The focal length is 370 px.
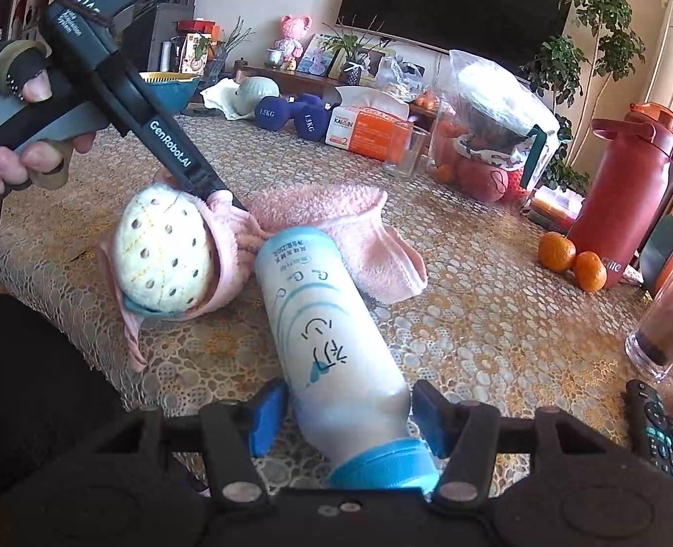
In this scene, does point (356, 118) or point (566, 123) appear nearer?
point (356, 118)

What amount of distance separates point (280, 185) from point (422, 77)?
1738 mm

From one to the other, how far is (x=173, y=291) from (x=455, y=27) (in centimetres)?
196.5

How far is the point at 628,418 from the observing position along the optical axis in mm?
206

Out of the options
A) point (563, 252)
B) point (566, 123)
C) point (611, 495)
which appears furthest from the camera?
point (566, 123)

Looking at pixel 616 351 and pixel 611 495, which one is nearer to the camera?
pixel 611 495

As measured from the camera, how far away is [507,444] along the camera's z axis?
0.08m

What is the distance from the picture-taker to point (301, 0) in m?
1.82

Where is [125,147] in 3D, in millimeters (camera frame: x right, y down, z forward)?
(-290, -177, 424)

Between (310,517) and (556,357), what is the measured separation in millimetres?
276

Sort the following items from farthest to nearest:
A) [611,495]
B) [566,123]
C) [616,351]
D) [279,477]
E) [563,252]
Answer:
[566,123]
[563,252]
[616,351]
[279,477]
[611,495]

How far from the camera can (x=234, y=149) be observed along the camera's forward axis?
0.48m

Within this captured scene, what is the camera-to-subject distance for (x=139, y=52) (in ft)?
6.73

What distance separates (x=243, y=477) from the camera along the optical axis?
59mm

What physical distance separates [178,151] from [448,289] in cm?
23.1

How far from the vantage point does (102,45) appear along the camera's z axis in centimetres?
11.9

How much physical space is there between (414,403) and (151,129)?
0.525 feet

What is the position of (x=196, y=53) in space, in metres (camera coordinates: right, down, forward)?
(-0.967, -1.519, 2.057)

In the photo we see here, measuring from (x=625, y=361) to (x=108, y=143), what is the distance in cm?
69.7

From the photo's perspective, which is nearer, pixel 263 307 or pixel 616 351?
pixel 263 307

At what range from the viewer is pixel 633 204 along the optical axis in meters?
0.34

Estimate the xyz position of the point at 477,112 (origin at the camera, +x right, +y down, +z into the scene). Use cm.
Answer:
(20.2, -23.9, 47.3)

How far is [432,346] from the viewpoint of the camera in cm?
23.3
